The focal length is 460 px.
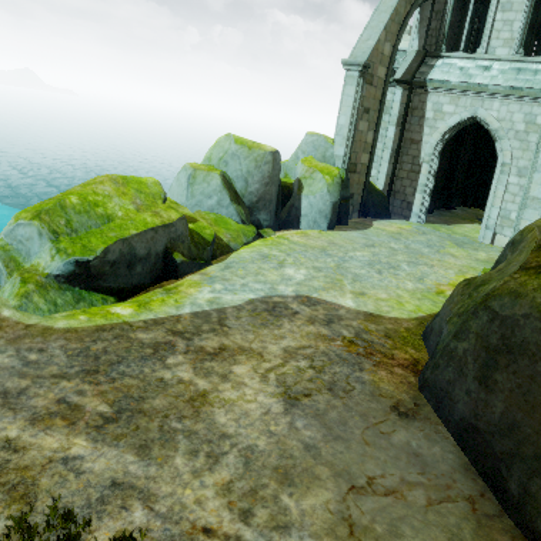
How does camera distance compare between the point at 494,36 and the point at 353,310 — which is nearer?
the point at 353,310

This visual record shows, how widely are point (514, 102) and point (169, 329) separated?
51.2 ft

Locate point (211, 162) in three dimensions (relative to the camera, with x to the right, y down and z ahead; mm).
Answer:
(-1750, -3363, 13922)

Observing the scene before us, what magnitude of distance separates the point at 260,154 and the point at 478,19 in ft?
56.7

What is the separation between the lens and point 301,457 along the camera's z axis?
16.3ft

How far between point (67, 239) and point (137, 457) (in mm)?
4839

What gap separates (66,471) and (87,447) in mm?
335

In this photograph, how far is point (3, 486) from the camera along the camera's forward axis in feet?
13.7

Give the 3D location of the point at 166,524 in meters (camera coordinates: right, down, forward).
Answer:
(-0.83, 2.05, 4.04)

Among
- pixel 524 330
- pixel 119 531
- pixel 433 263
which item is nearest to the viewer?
pixel 119 531

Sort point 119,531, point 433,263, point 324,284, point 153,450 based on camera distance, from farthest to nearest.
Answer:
1. point 433,263
2. point 324,284
3. point 153,450
4. point 119,531

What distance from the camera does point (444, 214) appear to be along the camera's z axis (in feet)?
75.8

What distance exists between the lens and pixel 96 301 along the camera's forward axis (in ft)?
27.1

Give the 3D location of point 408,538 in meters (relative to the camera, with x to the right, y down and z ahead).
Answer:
(1.23, 2.33, 4.16)

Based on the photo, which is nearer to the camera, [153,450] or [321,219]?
[153,450]

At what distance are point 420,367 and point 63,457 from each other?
4944 mm

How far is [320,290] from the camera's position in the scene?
9734 millimetres

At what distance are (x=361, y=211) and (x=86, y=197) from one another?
11.9 metres

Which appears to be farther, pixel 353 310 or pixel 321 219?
pixel 321 219

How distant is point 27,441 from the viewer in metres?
4.69

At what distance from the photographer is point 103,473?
176 inches

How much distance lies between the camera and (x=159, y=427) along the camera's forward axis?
203 inches

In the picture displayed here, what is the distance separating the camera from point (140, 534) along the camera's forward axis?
3898 millimetres
